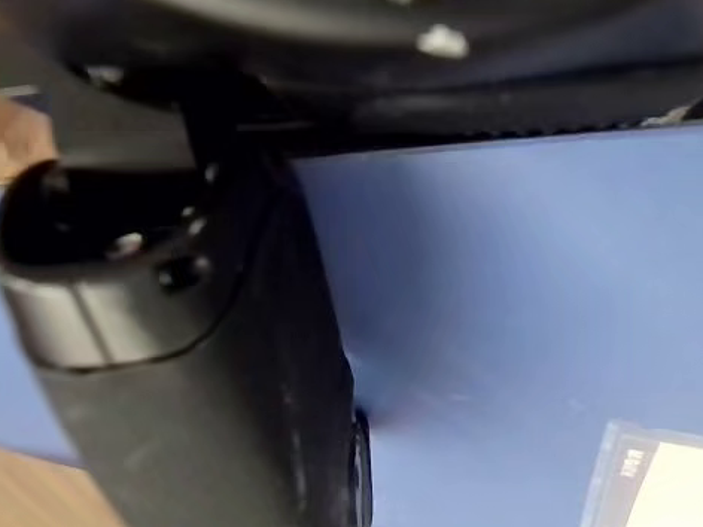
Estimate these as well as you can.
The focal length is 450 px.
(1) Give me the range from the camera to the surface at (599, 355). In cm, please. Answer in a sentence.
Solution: It's about 8.7 centimetres away.
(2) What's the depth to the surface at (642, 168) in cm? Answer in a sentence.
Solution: It's 6.0 centimetres away.
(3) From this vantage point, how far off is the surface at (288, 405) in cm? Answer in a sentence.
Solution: That's 6.3 centimetres.
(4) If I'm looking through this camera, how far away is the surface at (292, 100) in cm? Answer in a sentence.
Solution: It's 5.7 centimetres away.
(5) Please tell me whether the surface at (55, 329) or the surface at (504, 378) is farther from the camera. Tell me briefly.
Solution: The surface at (504, 378).
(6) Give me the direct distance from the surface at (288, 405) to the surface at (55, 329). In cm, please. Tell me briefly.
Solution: Just about 3.0 centimetres.
